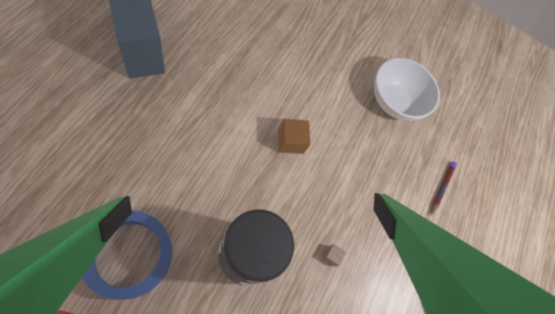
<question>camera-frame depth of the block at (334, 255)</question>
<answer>469 mm</answer>
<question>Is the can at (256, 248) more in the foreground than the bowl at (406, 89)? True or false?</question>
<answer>true</answer>
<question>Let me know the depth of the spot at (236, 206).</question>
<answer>486 mm</answer>
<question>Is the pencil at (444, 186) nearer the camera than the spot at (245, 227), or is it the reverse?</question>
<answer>the spot at (245, 227)</answer>
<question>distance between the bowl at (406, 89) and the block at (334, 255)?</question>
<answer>319 mm</answer>
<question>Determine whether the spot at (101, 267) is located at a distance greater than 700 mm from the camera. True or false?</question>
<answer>false</answer>
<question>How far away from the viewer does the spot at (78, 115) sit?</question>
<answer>485 mm</answer>
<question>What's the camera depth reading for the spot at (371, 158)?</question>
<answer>556 mm</answer>
